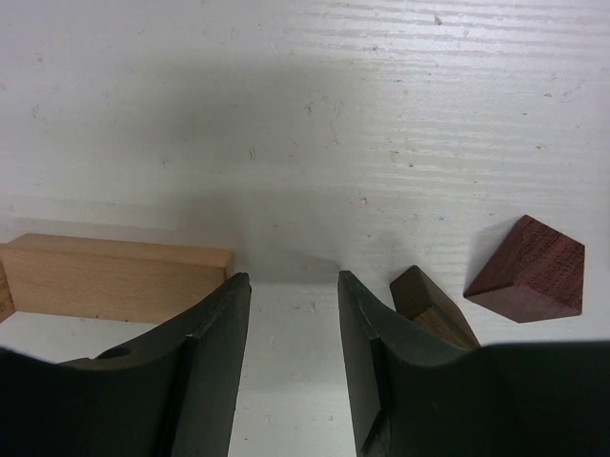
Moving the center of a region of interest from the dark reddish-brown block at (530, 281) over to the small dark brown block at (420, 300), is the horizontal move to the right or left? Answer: Left
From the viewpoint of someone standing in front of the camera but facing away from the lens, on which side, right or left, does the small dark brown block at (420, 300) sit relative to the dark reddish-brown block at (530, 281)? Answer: Left
